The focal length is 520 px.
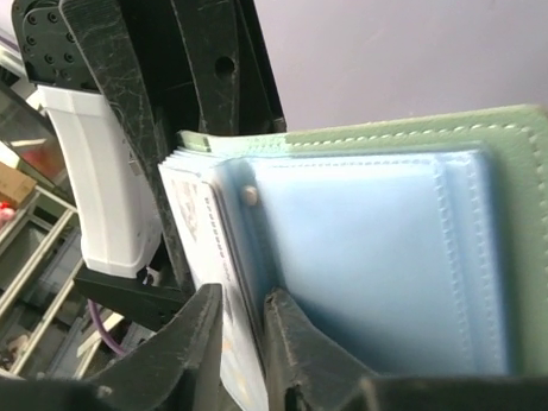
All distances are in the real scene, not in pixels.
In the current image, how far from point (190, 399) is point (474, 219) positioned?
0.188 feet

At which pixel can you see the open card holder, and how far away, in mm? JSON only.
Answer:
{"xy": [537, 225], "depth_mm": 89}

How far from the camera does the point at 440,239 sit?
9.7cm

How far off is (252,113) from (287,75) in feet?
1.53

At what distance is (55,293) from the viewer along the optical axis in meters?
3.82

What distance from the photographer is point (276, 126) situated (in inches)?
9.27

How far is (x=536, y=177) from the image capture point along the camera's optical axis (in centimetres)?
8.8

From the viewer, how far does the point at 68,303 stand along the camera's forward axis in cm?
378.3

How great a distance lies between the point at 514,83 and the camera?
61.6 centimetres

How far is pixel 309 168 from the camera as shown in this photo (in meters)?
0.12

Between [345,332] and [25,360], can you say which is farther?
[25,360]

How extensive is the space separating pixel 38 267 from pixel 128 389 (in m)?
4.20

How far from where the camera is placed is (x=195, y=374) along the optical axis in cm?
7.9

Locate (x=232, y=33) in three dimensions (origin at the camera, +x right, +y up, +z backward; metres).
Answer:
(-0.015, 0.062, -0.188)

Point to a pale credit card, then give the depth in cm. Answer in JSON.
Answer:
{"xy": [199, 225], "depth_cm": 15.2}

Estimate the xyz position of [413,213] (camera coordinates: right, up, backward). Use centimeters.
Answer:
(2.6, -0.2, -9.9)

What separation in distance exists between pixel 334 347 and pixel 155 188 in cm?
11.7

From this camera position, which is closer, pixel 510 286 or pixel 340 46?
pixel 510 286
